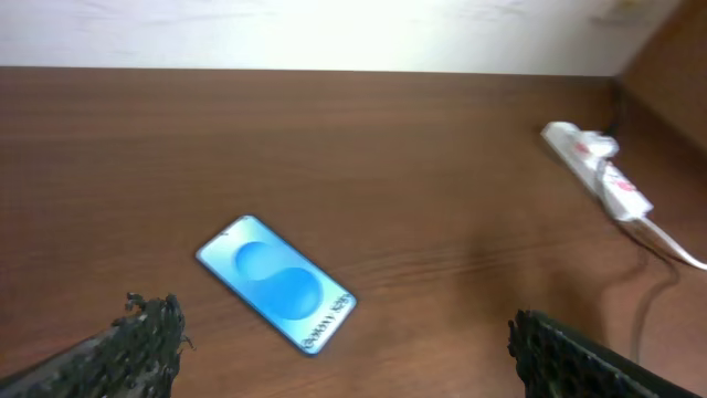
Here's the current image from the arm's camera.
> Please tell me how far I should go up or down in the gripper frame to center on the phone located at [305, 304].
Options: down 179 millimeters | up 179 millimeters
down 179 millimeters
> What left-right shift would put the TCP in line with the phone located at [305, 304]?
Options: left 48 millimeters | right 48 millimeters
left 48 millimeters
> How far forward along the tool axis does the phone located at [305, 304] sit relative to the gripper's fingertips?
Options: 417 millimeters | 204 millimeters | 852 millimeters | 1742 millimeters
204 millimeters
